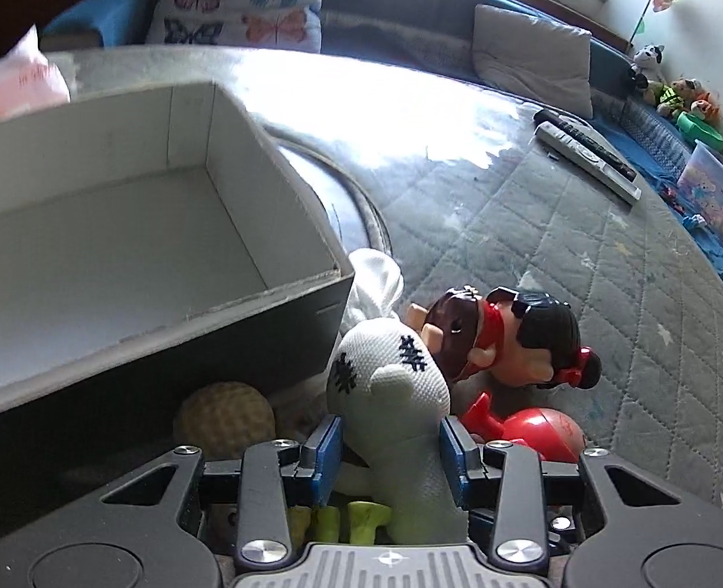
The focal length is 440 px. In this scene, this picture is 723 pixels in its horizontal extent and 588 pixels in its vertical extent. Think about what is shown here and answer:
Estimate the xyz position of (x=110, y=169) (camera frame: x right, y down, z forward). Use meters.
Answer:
(-0.169, -0.085, 0.252)

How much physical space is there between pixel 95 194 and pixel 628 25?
9.492ft

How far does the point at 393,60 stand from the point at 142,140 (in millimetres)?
1492

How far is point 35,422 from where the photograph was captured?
0.356 feet

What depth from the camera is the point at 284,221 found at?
198 mm

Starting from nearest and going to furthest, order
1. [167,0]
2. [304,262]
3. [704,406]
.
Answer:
[304,262] < [704,406] < [167,0]

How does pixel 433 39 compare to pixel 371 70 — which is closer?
pixel 371 70

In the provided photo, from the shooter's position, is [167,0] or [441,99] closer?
[441,99]

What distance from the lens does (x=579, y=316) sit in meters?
0.287

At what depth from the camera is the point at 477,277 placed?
11.27 inches

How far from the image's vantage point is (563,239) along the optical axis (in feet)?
1.153

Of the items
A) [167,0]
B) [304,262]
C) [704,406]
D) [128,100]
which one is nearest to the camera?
[304,262]

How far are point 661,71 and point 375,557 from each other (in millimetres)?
2647

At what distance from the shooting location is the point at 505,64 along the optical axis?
1659 mm

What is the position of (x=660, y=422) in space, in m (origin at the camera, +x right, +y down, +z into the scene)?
(0.202, 0.085, 0.239)

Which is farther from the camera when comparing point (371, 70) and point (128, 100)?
point (371, 70)

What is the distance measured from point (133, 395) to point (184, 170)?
7.91 inches

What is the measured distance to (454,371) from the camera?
19.7 cm

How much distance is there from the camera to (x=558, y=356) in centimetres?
19.5

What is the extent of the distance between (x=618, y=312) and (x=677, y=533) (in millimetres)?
293

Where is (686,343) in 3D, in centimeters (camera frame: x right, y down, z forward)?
(28.1, 4.0, 30.6)

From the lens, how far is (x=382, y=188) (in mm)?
328

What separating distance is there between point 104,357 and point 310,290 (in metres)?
0.073
